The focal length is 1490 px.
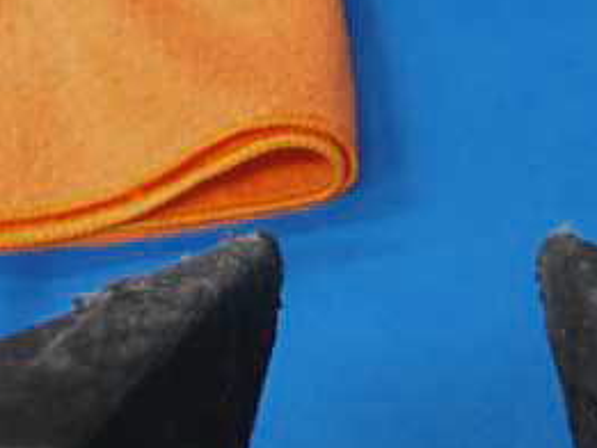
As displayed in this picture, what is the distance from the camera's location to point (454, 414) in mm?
373

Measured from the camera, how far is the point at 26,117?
44.1 cm

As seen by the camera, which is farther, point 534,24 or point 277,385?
point 534,24

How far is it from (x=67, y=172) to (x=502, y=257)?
0.12 metres

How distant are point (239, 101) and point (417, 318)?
0.08 m

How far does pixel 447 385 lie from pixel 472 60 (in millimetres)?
121

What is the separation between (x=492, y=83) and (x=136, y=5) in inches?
4.42

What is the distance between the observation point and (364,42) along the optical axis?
469mm

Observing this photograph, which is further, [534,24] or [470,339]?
[534,24]

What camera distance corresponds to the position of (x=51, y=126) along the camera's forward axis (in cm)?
43.8

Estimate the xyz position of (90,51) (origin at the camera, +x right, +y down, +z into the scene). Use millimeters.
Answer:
(-62, -52, 452)

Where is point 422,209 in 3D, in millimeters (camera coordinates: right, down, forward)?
(35, -4, 419)

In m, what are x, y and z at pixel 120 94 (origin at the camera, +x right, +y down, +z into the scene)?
(-0.052, -0.038, 0.438)

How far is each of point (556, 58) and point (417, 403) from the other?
131 mm

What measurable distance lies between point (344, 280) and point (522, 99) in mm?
83

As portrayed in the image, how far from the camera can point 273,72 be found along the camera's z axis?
0.43 meters

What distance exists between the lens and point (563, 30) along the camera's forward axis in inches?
18.01

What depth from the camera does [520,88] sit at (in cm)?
44.4

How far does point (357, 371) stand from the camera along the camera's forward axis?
0.39m

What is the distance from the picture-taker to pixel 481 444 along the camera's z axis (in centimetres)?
36.6
